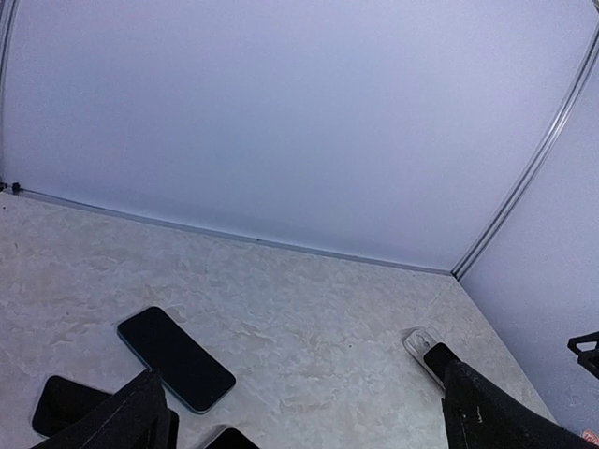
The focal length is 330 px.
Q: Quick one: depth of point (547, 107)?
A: About 67.3 centimeters.
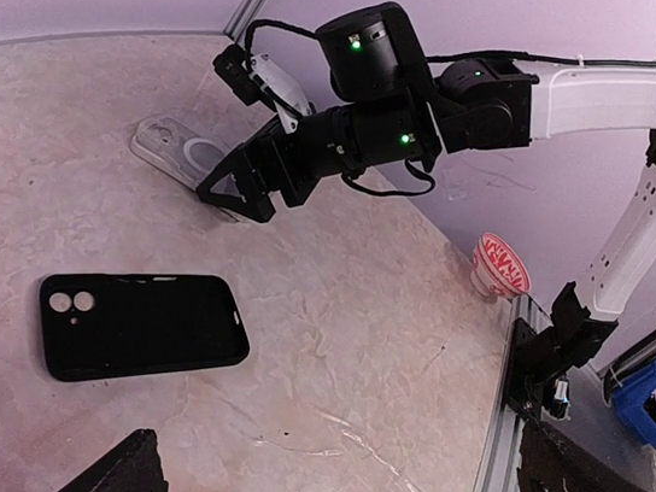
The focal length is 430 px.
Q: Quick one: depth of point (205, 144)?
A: About 45.0 centimeters.
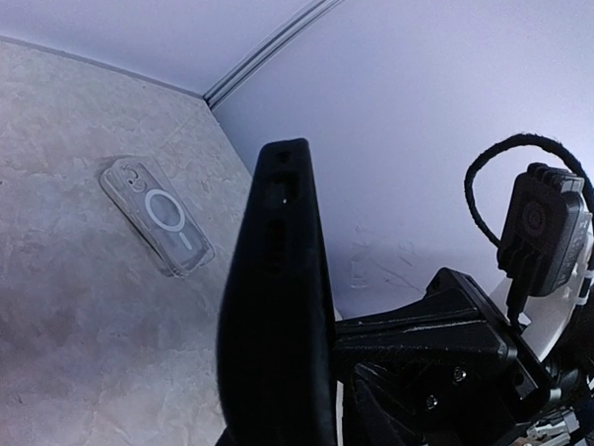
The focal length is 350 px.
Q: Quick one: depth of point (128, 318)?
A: About 27.7 centimeters.
